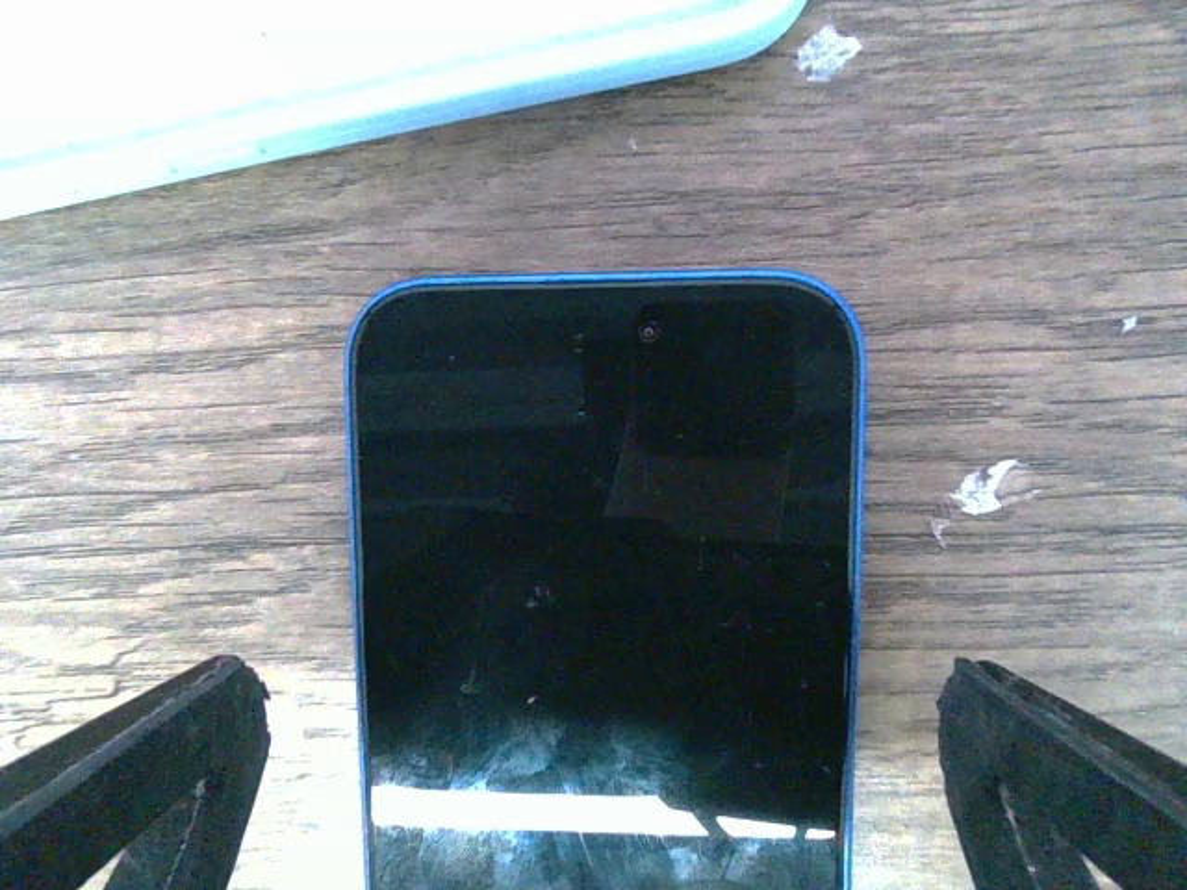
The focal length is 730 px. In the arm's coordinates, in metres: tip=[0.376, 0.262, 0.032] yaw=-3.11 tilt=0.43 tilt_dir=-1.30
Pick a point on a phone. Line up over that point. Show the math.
Phone: pixel (607, 464)
Where the gripper would land: (607, 685)
Gap right in the picture ≈ 0.000 m
Gap up in the picture ≈ 0.031 m
Picture right, in the arm's axes = (cos(yaw), sin(yaw)) = (cos(-3.11), sin(-3.11)) = (-1.000, -0.032)
Picture up, in the arm's axes = (-sin(yaw), cos(yaw)) = (0.032, -1.000)
Move = gap right × picture right + gap up × picture up = 0.000 × (-1.000, -0.032) + 0.031 × (0.032, -1.000) = (0.001, -0.031) m
Target = tip + move = (0.376, 0.262) + (0.001, -0.031) = (0.377, 0.231) m
Distance to move = √(0.001² + (-0.031)²) = 0.031 m
Lined up before the move (within 0.02 m)? 0.031 ≥ 0.02, so no
